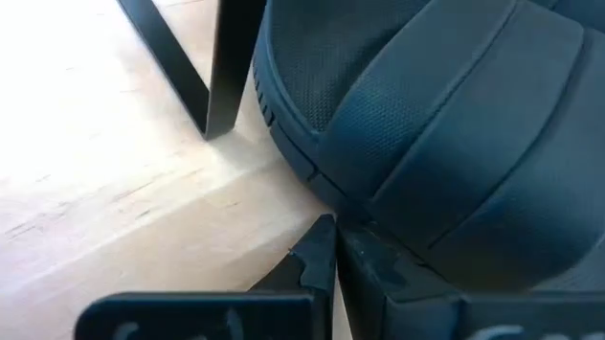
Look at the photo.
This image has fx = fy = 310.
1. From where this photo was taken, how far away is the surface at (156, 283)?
That's 9.0 cm.
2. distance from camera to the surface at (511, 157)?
It's 7.7 cm away.
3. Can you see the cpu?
no
